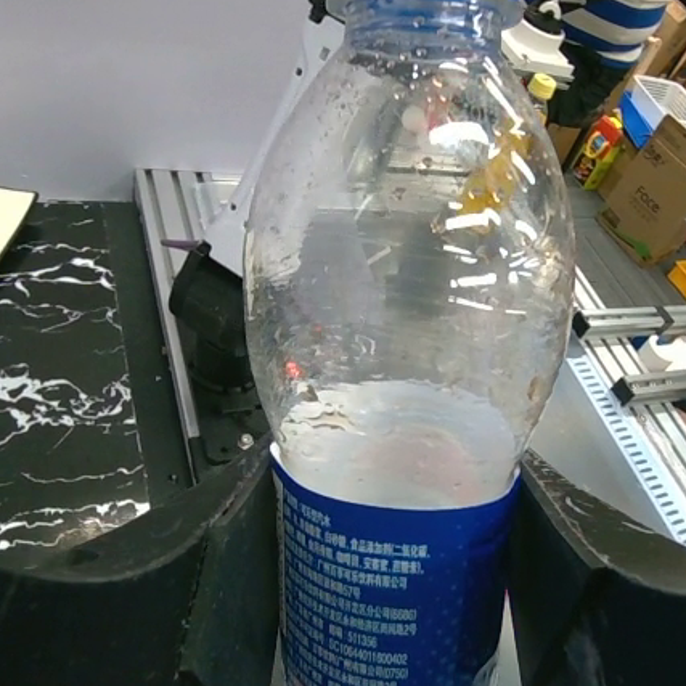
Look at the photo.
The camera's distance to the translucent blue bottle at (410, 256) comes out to 9.3 centimetres.
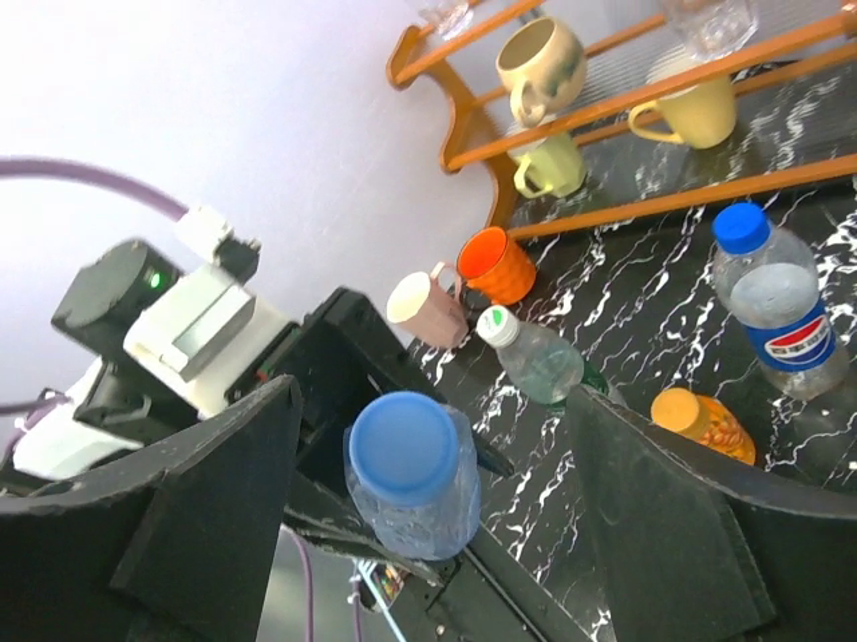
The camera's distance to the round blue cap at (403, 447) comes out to 15.7 centimetres.
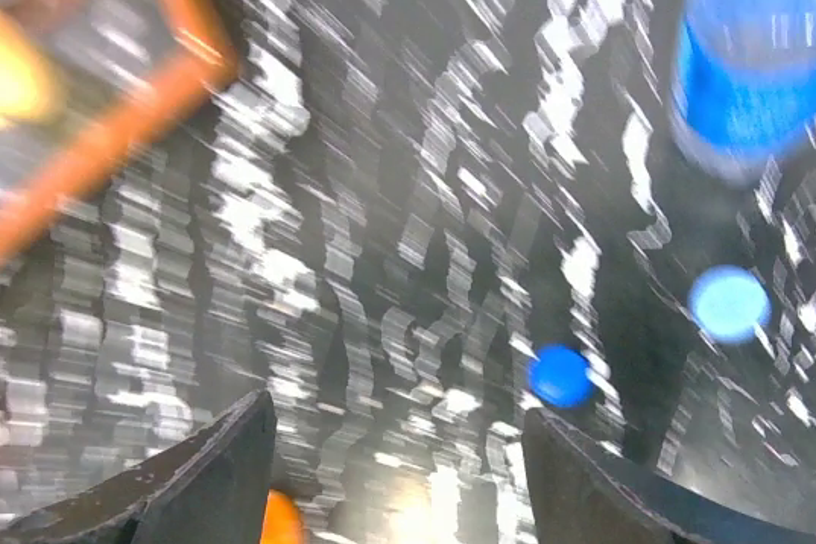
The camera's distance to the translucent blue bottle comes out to 19.8 centimetres.
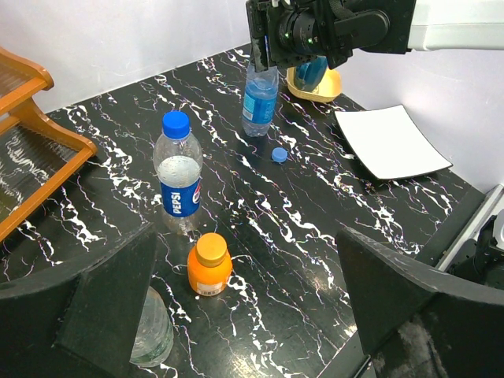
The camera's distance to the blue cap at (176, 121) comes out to 34.5 centimetres.
